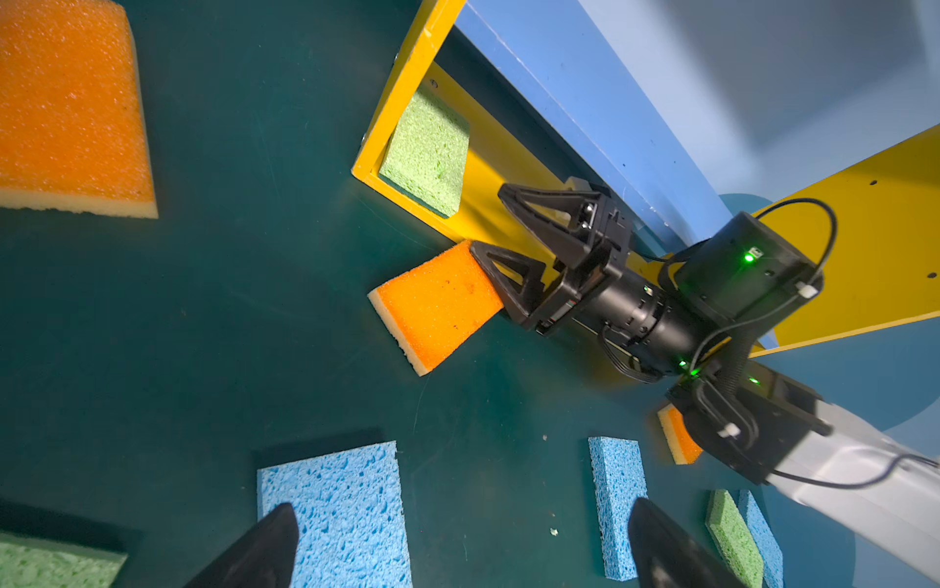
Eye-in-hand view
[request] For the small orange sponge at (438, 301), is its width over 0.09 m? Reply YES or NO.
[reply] NO
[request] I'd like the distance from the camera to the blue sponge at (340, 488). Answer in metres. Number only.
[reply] 0.184
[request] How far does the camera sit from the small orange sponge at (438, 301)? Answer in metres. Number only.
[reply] 0.253
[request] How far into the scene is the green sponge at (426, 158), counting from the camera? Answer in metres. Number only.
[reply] 0.271
